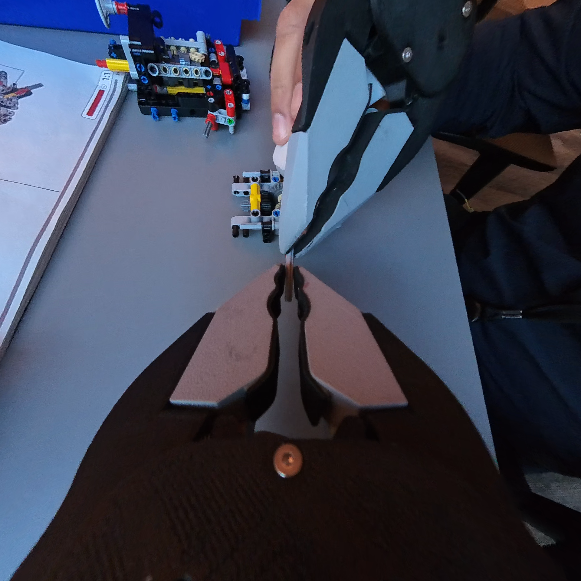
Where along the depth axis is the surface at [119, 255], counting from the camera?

17.0 centimeters

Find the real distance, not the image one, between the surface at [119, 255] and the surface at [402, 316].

22.3 centimeters

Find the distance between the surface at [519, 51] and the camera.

23.9 centimeters

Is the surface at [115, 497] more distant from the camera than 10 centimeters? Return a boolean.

false

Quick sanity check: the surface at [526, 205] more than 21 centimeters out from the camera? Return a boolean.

true

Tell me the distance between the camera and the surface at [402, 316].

20.8 centimeters

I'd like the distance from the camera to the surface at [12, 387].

13.4 centimeters

